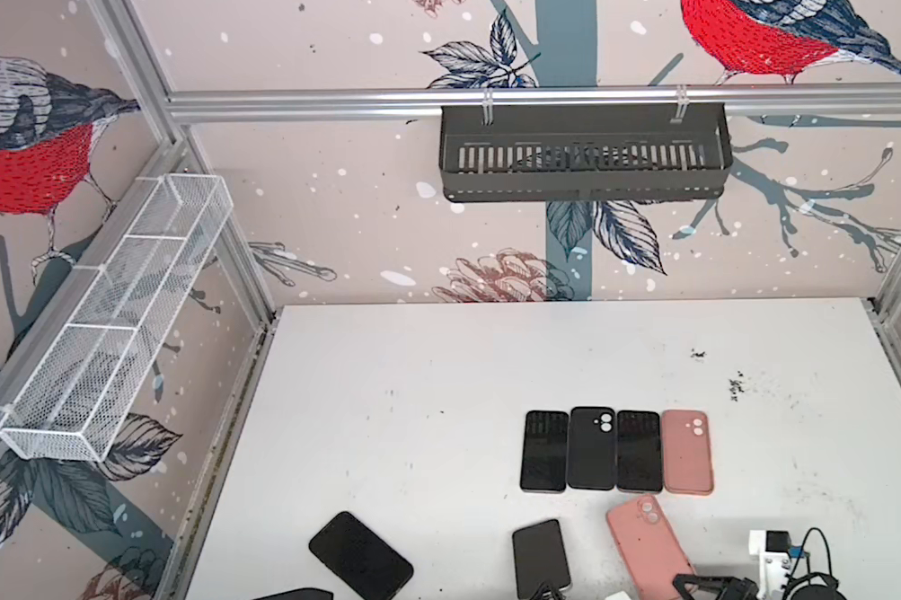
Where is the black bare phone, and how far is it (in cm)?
(638, 432), 106.4 cm
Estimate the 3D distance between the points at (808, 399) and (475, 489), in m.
0.58
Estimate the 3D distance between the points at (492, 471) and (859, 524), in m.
0.55
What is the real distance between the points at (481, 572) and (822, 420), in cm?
60.5
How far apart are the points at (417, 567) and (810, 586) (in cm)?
51.8
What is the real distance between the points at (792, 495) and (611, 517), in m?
0.30
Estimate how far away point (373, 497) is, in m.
0.99
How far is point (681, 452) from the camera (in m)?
1.04
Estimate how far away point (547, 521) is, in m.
0.94
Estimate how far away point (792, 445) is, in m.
1.08
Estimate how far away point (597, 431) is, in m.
1.08
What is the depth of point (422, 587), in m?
0.90
